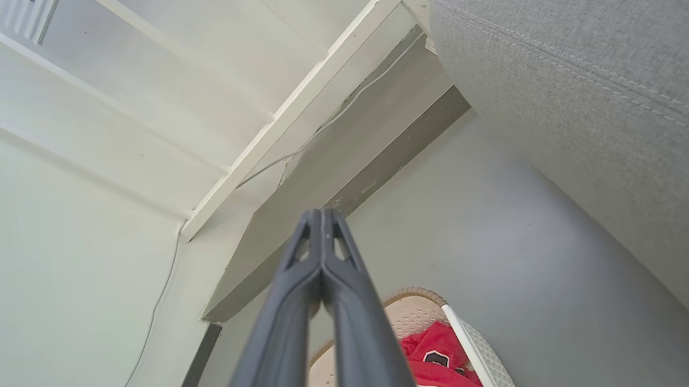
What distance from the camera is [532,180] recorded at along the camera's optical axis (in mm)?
540

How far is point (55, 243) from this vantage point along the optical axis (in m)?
0.735

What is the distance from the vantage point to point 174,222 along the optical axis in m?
0.918

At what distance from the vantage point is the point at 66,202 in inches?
29.59

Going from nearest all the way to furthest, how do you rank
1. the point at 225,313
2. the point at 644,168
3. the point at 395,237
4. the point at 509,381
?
the point at 644,168
the point at 509,381
the point at 395,237
the point at 225,313

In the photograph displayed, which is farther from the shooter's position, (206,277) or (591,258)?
(206,277)

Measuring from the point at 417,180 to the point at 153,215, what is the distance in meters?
0.713

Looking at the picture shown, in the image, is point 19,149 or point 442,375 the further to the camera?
point 19,149

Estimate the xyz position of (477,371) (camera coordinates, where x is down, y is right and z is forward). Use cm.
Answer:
(16.7, 12.4, 32.2)

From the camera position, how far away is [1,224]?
0.668 metres

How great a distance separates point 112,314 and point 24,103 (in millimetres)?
573

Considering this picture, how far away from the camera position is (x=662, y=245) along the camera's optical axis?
0.698 ft

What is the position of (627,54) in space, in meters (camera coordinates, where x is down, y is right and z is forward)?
(-0.076, 0.154, 0.188)

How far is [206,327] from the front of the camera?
3.216ft

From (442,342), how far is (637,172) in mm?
341

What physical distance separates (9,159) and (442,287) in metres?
0.983

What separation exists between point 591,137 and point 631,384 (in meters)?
0.303

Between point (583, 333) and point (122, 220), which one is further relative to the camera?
point (122, 220)

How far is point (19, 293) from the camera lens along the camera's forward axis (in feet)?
2.251

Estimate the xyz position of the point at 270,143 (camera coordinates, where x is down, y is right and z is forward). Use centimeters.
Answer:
(-12.6, -18.3, 81.2)

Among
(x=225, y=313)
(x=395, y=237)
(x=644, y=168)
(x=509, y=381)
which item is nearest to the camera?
(x=644, y=168)

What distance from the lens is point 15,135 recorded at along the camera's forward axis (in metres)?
0.671

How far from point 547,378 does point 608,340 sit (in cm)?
8.0
